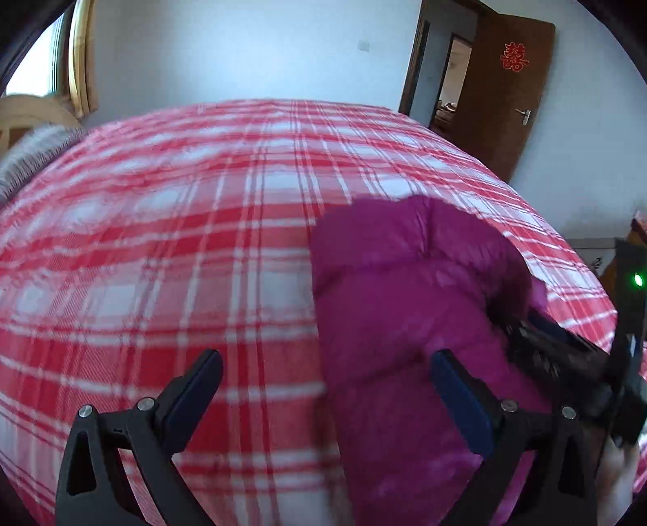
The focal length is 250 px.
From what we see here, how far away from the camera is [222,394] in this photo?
12.8 cm

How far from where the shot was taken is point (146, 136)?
51.6cm

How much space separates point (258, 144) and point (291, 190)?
0.207 meters

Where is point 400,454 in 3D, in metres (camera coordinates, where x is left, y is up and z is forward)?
(-0.034, -0.083, 0.083)

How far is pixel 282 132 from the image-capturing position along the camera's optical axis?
1.672 ft

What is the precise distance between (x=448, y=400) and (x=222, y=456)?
0.395 ft

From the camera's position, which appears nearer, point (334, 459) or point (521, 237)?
point (334, 459)

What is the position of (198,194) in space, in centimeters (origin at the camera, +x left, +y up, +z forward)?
(16.0, 9.0, 28.8)

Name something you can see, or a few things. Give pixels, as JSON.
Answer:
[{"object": "jacket", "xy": [405, 291]}]

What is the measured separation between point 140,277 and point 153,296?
0.030m

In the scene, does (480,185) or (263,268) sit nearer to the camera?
(263,268)

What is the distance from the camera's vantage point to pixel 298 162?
0.374 m

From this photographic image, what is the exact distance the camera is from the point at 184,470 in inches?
3.44

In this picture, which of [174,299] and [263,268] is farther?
[263,268]

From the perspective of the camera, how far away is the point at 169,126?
0.588 m

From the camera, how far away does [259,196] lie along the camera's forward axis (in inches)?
11.53

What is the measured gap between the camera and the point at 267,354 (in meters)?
0.154

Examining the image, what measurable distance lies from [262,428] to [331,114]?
0.867 meters
